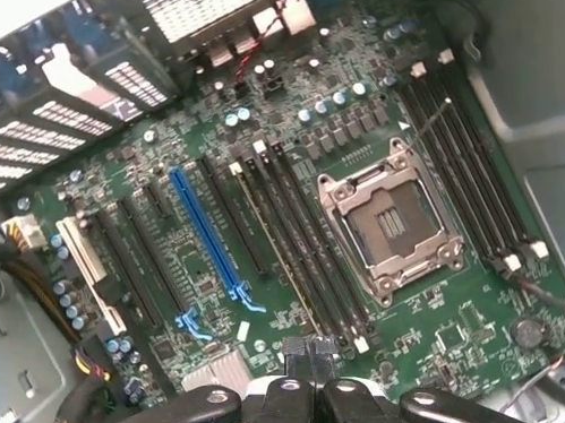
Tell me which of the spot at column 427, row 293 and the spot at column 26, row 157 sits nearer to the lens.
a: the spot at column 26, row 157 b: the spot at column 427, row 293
a
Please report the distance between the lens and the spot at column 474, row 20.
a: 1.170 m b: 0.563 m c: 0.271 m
c
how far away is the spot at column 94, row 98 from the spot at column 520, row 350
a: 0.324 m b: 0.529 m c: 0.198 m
a
